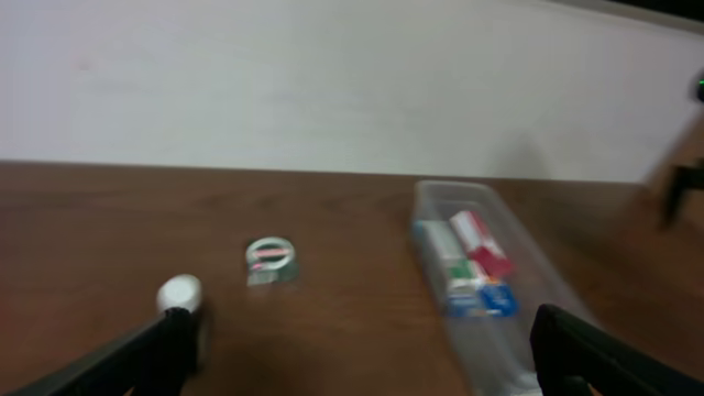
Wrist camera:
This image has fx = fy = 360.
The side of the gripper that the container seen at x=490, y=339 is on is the right.
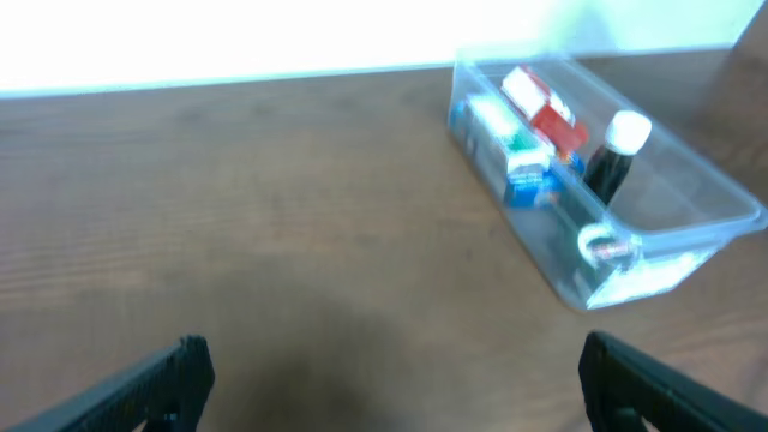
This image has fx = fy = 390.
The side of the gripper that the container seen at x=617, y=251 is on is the right.
